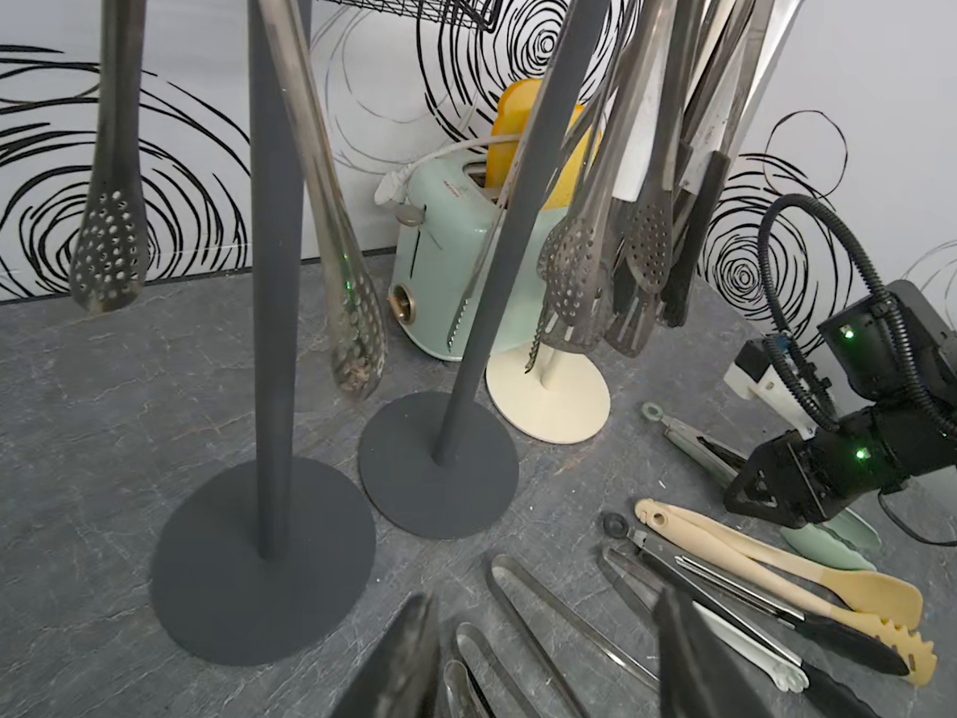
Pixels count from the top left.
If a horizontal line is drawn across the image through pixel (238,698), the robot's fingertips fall above it.
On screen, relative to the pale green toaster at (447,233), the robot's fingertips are lower.
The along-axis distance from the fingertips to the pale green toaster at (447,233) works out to 38.4 centimeters.
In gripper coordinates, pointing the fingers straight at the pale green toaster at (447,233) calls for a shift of 8.4 centimeters to the left and 7.3 centimeters down.
